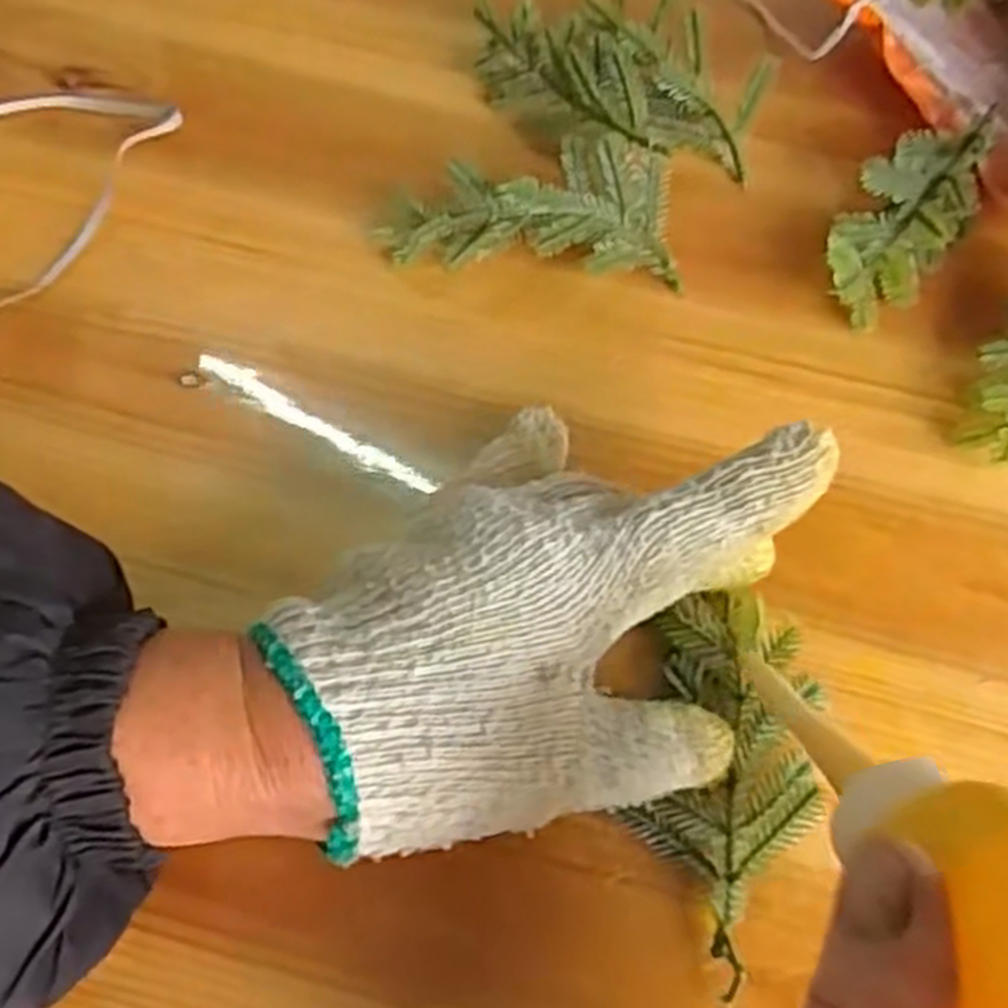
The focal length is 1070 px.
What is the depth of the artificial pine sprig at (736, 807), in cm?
31.3
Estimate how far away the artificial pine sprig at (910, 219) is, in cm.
43.6
